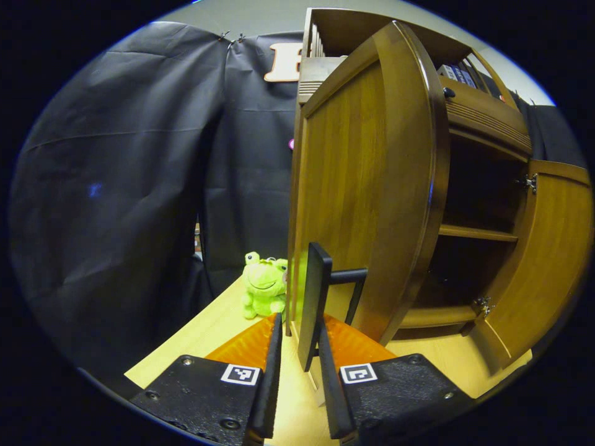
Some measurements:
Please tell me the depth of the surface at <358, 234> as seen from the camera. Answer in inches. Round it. 4 in
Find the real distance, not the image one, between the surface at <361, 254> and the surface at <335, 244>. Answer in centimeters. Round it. 3 cm
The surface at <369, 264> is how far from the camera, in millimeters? 98 mm
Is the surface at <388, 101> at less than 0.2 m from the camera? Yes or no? yes
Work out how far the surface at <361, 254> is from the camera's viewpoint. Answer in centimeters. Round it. 11 cm
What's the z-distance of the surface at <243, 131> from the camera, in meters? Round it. 0.34 m
